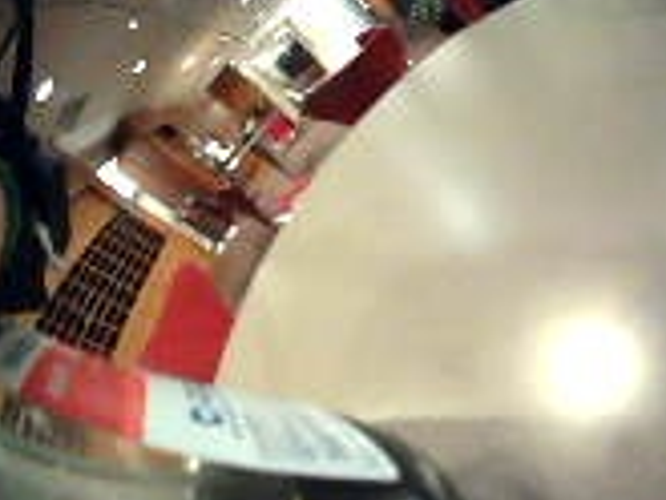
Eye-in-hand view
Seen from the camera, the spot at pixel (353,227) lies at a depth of 21.6 centimeters.
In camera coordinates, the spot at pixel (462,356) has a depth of 9.7 centimeters.
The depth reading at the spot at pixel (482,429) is 7.6 centimeters.
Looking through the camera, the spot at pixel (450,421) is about 8.6 centimeters away.
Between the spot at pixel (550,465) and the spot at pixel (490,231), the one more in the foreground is the spot at pixel (550,465).
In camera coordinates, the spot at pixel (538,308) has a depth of 8.6 centimeters.
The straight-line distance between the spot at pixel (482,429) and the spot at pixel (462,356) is 2.7 centimeters.
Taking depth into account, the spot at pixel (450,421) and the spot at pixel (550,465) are 3.6 centimeters apart.
